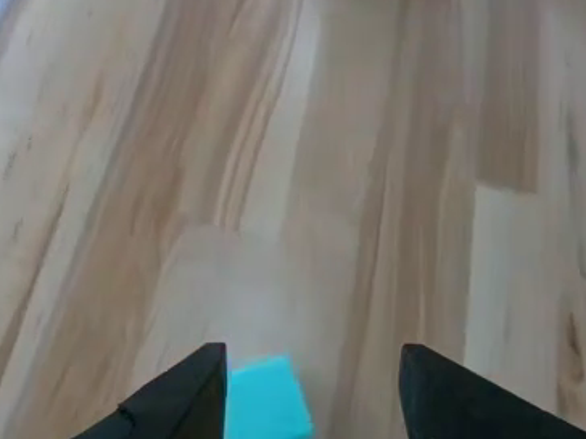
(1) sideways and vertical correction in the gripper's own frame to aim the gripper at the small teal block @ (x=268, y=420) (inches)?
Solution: Move the gripper 0.5 inches to the left and 1.9 inches down.
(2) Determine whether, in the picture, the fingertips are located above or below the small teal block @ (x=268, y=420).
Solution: The fingertips appear above the small teal block @ (x=268, y=420) in the picture.
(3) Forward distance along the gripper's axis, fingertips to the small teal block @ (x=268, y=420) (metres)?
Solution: About 0.049 metres.
